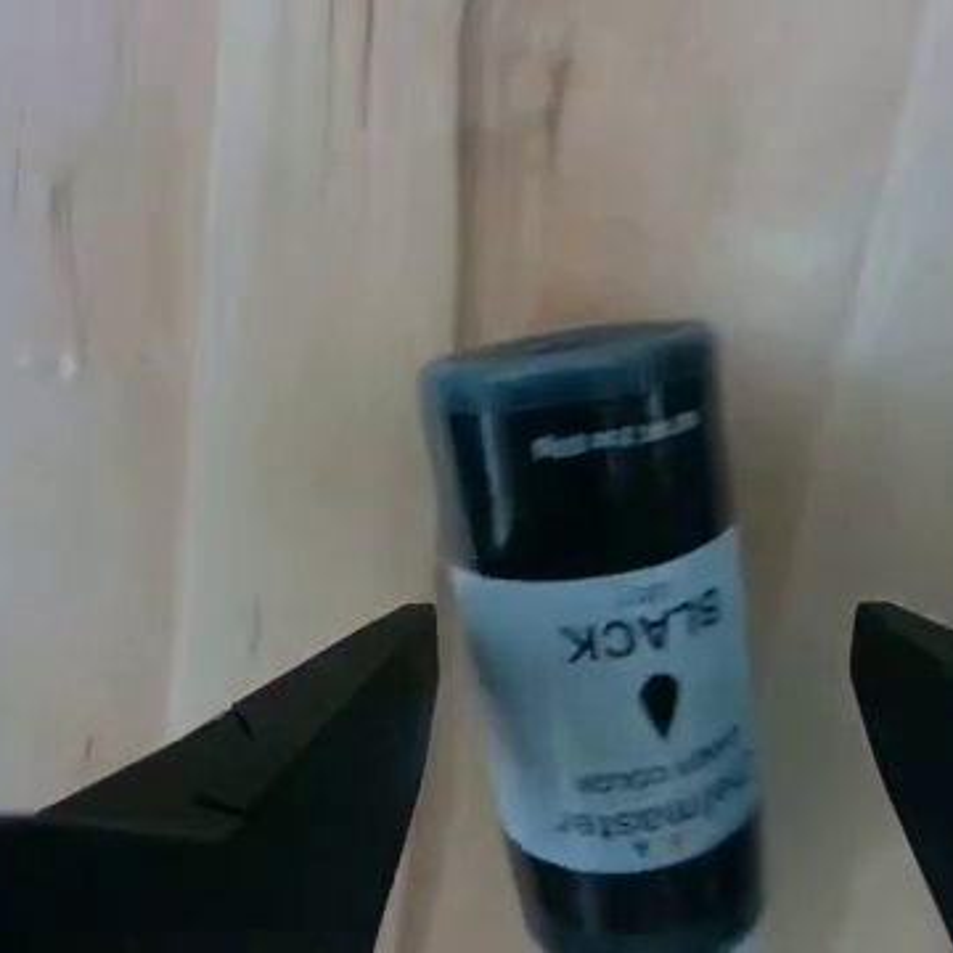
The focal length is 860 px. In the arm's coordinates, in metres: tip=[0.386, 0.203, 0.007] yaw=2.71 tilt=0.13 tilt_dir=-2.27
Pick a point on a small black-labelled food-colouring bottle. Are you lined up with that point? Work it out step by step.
Small black-labelled food-colouring bottle: at (607, 692)
Going straight down, the gripper lands at: (650, 633)
Error right in the picture ≈ -0.006 m
Error up in the picture ≈ -0.001 m
Picture right, in the arm's axes = (cos(yaw), sin(yaw)) = (cos(2.71), sin(2.71)) = (-0.908, 0.418)
Picture up, in the arm's axes = (-sin(yaw), cos(yaw)) = (-0.418, -0.908)
Move = error right × picture right + error up × picture up = -0.006 × (-0.908, 0.418) + (-0.001) × (-0.418, -0.908) = (0.006, -0.002) m
Goal = tip + move = (0.386, 0.203) + (0.006, -0.002) = (0.392, 0.201) m
Distance to move = √(0.006² + (-0.002)²) = 0.006 m
Lined up (within 0.02 m)? 0.006 < 0.02, so yes
